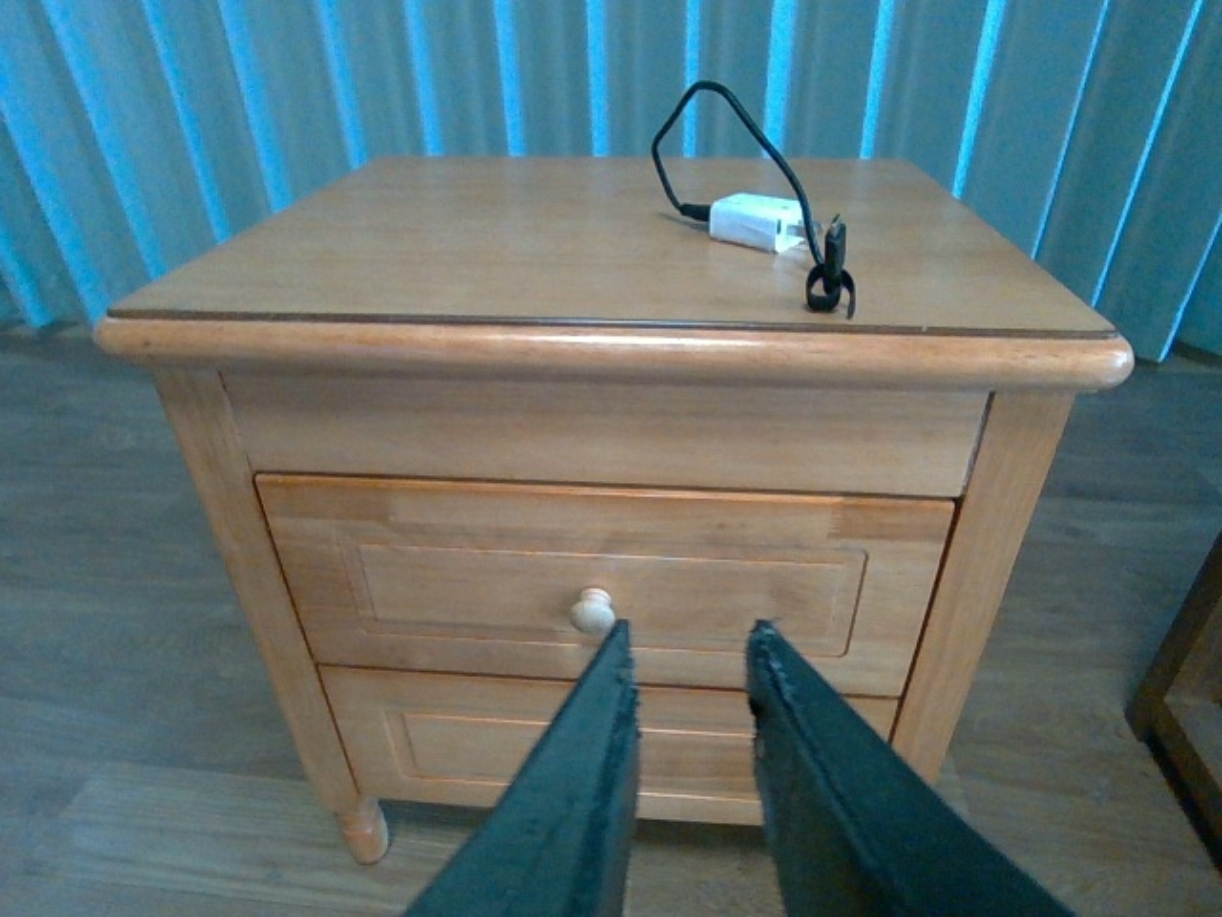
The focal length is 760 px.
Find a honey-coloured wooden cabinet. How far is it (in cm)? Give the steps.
Location: (611, 402)
Endpoints: (213, 528), (1059, 442)
Size in pixels = sqrt((1059 - 213)^2 + (528 - 442)^2) = 850 px
Physical size: about 44.6 cm
Distance = focal length * physical size / size in pixels = 760 * 44.6 / 850 = 39.9 cm
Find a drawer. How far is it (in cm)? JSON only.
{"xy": [608, 583], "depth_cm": 42.7}
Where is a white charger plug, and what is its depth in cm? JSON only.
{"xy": [758, 224], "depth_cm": 42.8}
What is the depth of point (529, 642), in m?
0.459
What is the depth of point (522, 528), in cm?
41.0
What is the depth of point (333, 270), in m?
0.408
